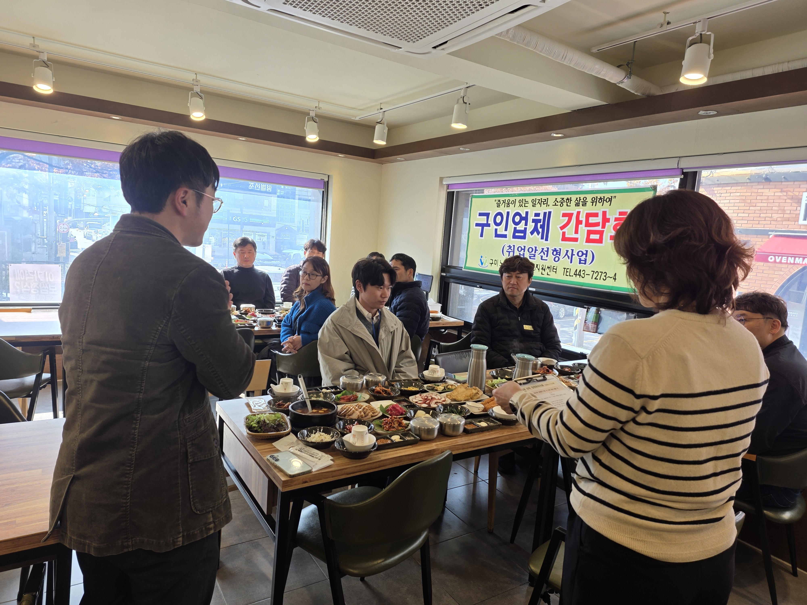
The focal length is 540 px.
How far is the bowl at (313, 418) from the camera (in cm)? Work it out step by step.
Endpoints: (289, 415), (336, 412)
Actual span ≈ 17.4 cm
Apparent span = √((336 − 289)² + (415 − 412)²) = 47 px
Depth = focal length × actual span / apparent span = 540 × 17.4 / 47 = 199.9 cm
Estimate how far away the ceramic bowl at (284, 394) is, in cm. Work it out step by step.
Endpoints: (268, 391), (301, 391)
Actual span ≈ 13.8 cm
Apparent span = 301 − 268 = 33 px
Depth = focal length × actual span / apparent span = 540 × 13.8 / 33 = 225.8 cm
